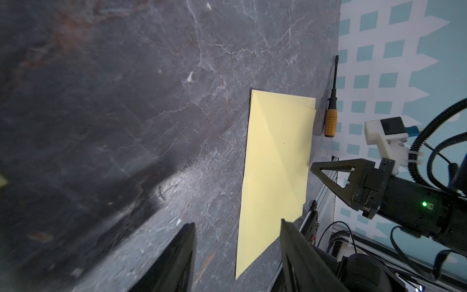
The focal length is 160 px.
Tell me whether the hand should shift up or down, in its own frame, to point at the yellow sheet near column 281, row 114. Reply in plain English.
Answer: To aim directly at the yellow sheet near column 281, row 114, the end effector must shift, in its own frame, up.
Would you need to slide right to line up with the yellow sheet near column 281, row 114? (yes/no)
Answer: Yes.
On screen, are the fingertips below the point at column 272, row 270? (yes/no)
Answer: No.
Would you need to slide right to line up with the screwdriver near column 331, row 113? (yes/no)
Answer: Yes.
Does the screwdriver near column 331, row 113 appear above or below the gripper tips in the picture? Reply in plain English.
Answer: The screwdriver near column 331, row 113 appears above the gripper tips in the picture.
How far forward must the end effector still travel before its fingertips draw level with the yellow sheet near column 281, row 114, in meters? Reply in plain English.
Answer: Counting only the direction the gripper points, the yellow sheet near column 281, row 114 is ahead of the jaw tips by 0.136 meters.
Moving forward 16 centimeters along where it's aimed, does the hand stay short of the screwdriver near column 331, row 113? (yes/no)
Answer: Yes.
